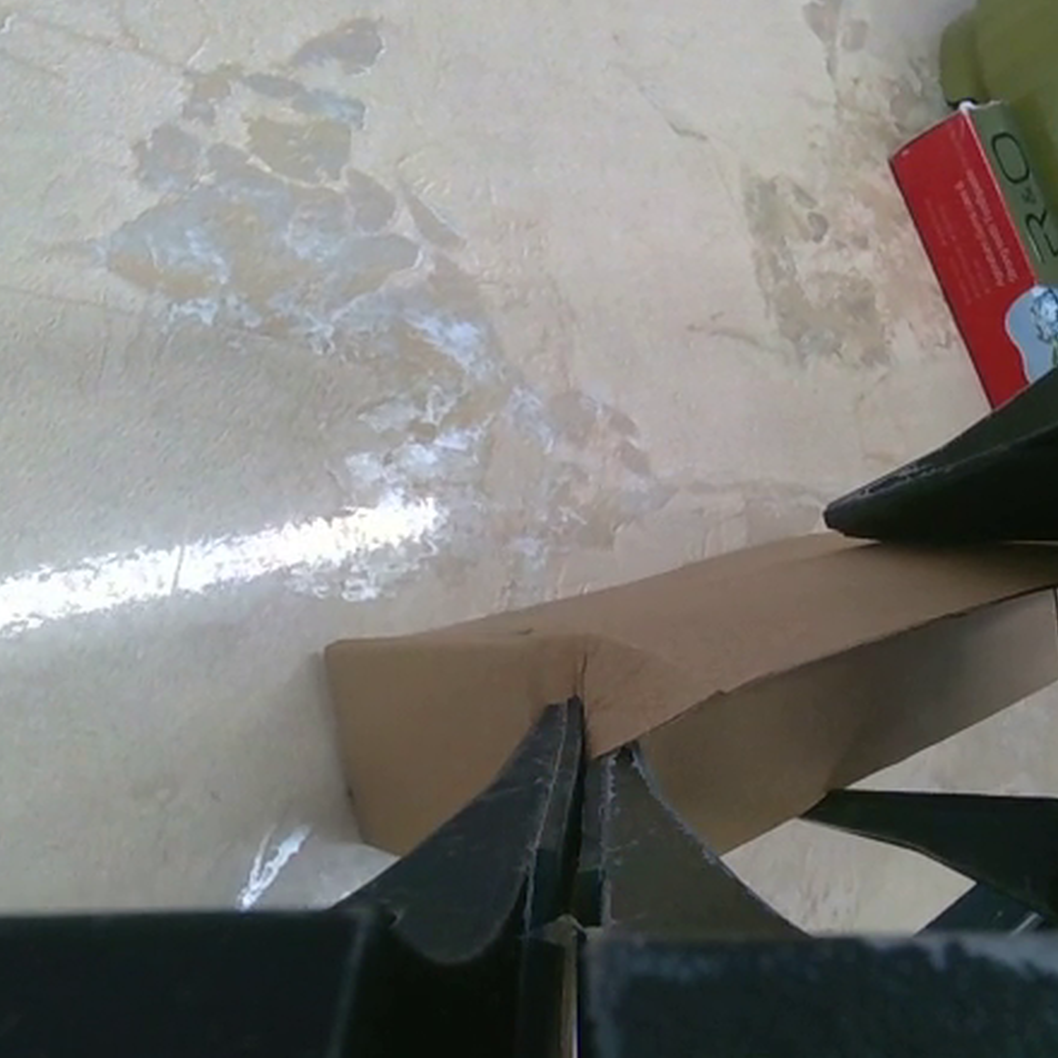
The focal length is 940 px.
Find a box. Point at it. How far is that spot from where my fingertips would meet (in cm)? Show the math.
Where the fingertips would meet: pixel (588, 734), depth ≈ 14.8 cm
Box: pixel (996, 248), depth ≈ 41.4 cm
Forward = object depth − fingertip depth = 41.4 − 14.8 = 26.6 cm
Right of the fingertips ≈ 16.6 cm
Down from the fingertips ≈ -17.1 cm
Straight-line distance = √(forward² + right² + down²) = √(26.6² + 16.6² + (-17.1)²) = 35.7 cm
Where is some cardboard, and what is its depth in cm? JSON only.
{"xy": [765, 715], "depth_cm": 18.0}
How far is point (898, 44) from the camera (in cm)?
45.5
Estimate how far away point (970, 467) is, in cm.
19.1
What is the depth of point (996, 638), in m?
0.23
